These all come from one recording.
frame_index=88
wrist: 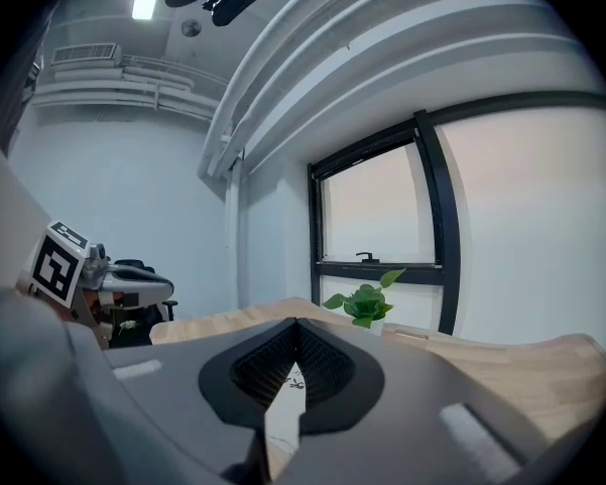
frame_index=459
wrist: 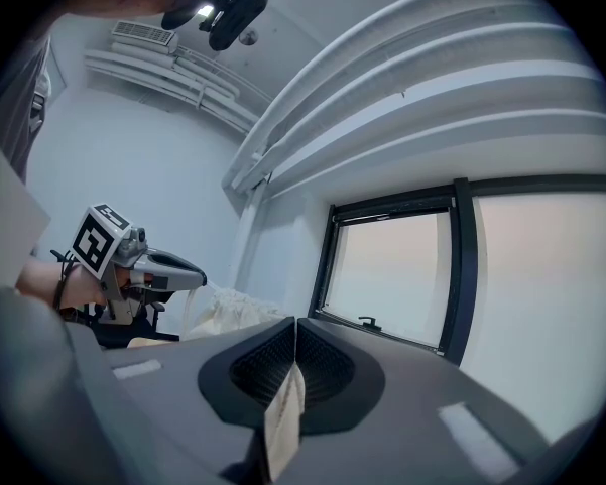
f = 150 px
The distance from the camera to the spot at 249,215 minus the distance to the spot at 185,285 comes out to 48 in.
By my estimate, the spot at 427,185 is 26 in from the camera.
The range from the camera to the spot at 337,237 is 45 in.
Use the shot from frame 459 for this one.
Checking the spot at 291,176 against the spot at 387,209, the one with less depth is the spot at 387,209.
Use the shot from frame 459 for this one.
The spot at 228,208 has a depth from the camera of 63 in.
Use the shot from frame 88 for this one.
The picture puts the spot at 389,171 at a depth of 31 in.
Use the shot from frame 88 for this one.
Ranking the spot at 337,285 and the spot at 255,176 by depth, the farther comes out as the spot at 255,176.
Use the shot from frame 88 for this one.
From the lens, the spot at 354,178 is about 38 in away.
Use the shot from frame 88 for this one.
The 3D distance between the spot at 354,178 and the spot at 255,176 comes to 38 in.
